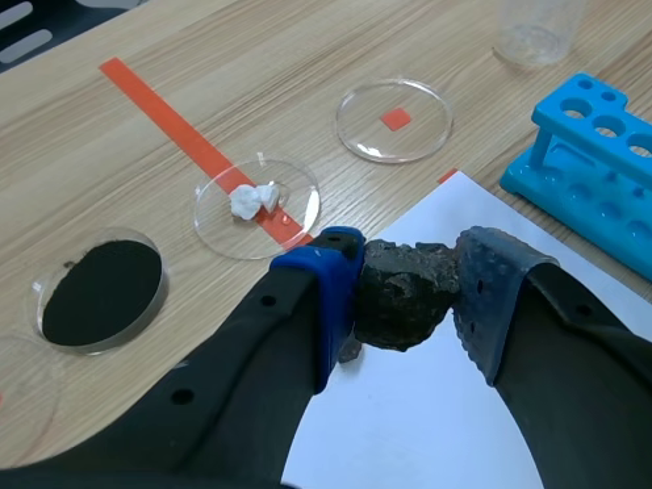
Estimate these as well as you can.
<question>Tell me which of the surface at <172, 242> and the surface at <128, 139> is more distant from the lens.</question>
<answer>The surface at <128, 139> is further.</answer>
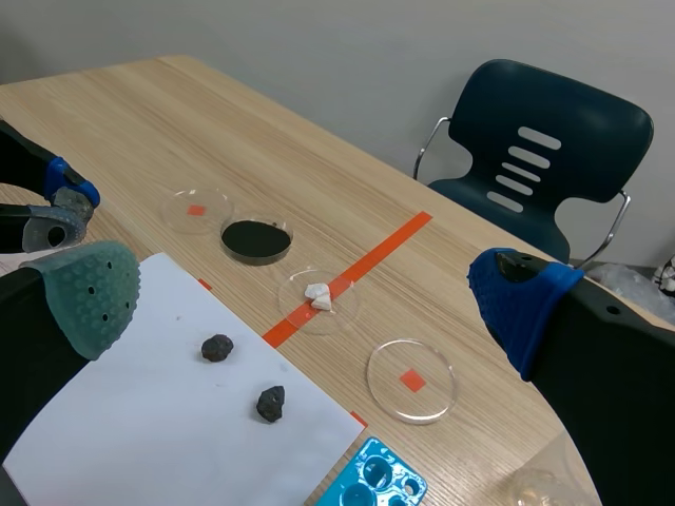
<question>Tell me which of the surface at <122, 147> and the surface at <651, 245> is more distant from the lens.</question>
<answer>The surface at <651, 245> is further.</answer>
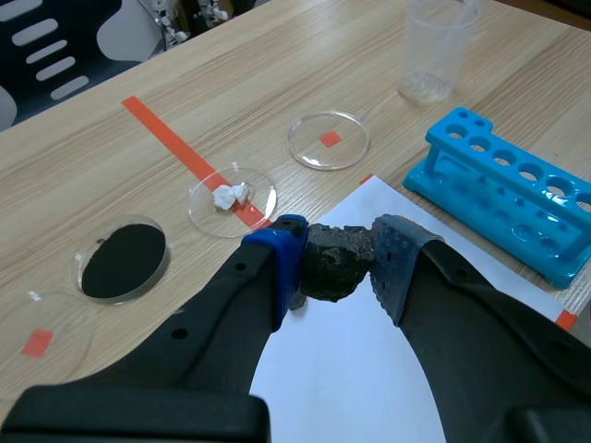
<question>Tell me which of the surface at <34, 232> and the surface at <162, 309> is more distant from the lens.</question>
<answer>The surface at <34, 232> is further.</answer>
